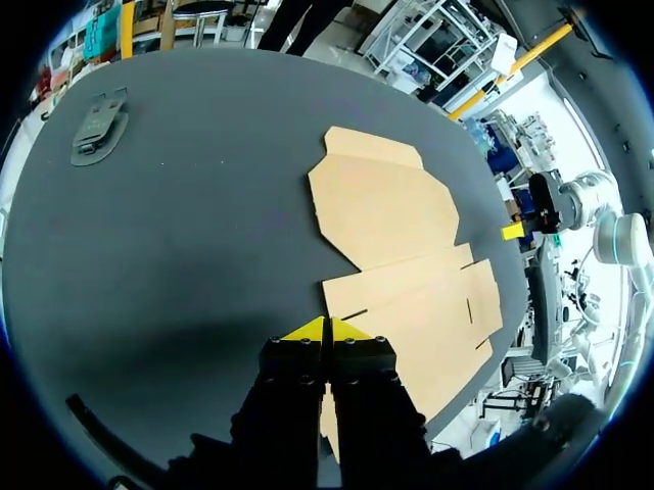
The camera is separated from point (x=458, y=315) by 25.2 cm.
The depth of point (x=319, y=190) is 20.9 cm.
Of the two, point (x=154, y=175) and point (x=189, y=87), the one nearest the camera is point (x=154, y=175).
In terms of distance to the camera, between point (x=509, y=209) and point (x=186, y=382) the larger belongs to point (x=509, y=209).
Along the camera's viewing axis, point (x=224, y=232) is 16.1 cm out.
Measured point to point, point (x=154, y=175) and point (x=189, y=87) are 14.8 cm apart.
